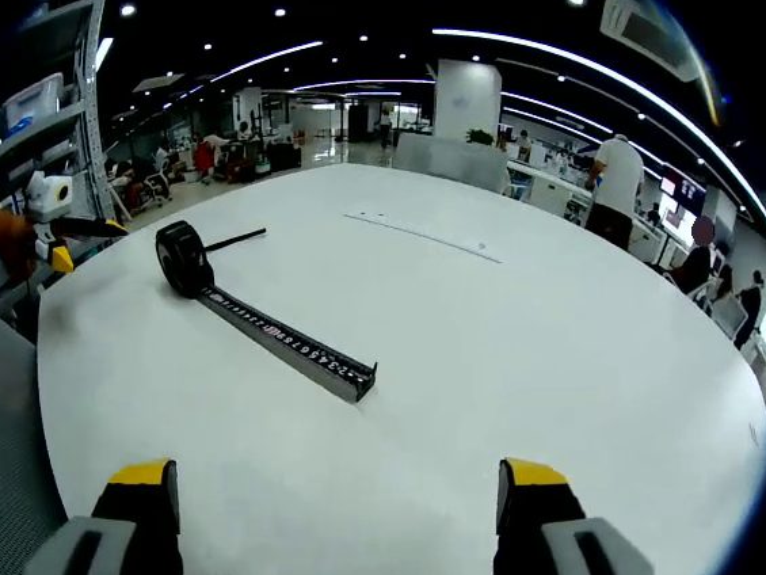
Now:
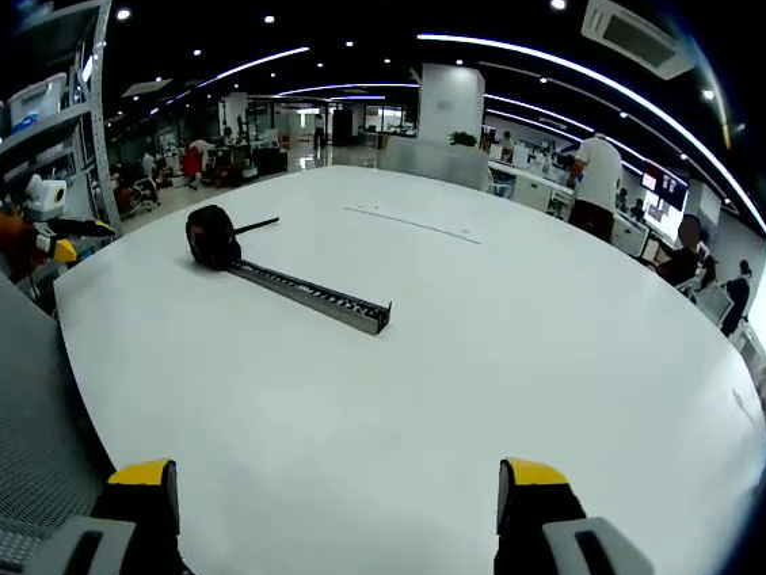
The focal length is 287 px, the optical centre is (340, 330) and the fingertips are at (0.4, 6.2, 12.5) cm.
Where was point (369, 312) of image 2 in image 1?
[349, 371]
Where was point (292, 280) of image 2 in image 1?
[263, 318]
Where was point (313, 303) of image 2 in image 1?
[282, 352]
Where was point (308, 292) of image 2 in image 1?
[278, 336]
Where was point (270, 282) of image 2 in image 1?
[239, 319]
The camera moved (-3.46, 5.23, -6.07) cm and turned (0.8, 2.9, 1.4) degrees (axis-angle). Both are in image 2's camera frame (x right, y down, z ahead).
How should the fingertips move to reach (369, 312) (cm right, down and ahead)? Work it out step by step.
Same point in image 1: (349, 371)
Lens distortion: small
With the camera's turn undone = (349, 371) rotated by (-0.8, -2.9, -1.4) degrees = (336, 375)
Shift in y = 375 - 312 = 63 px
Pixels from centre = 375 - 330 = 45 px
Depth = (focal length * move down - pixels from centre * move ahead) / shift = (287 * 5.23 - 45 * (-6.07)) / 63 = (1501.01 - (-273.15)) / 63 = 1774.16 / 63 = 28.2 cm
Right of the camera = (x - centre x) * depth / focal length = (369 - 340) * 28.2 / 287 = 2.8 cm
Down from the camera = (y - centre y) * depth / focal length = (312 - 330) * 28.2 / 287 = -1.8 cm
From the fingertips = (right, down, depth) - fingertips = (2.8, -1.8, 28.2) - (0.4, 6.2, 12.5) = (2.4, -8.0, 15.7) cm
Is that point where the fingertips would close? no
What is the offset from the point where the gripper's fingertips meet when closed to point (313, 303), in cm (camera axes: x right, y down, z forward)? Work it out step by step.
Same point in image 1: (282, 352)
Lens distortion: small
With the camera's turn undone = (282, 352) rotated by (-0.8, -2.9, -1.4) degrees = (267, 358)
Shift in y = 358 - 303 = 55 px
Pixels from centre = 358 - 330 = 28 px
Depth = (focal length * move down - pixels from centre * move ahead) / shift = (287 * 5.23 - 28 * (-6.07)) / 55 = (1501.01 - (-169.96)) / 55 = 1670.97 / 55 = 30.4 cm
Right of the camera = (x - centre x) * depth / focal length = (313 - 340) * 30.4 / 287 = -2.9 cm
Down from the camera = (y - centre y) * depth / focal length = (303 - 330) * 30.4 / 287 = -2.9 cm
From the fingertips = (right, down, depth) - fingertips = (-2.9, -2.9, 30.4) - (0.4, 6.2, 12.5) = (-3.3, -9.1, 17.9) cm
Is that point where the fingertips would close? no
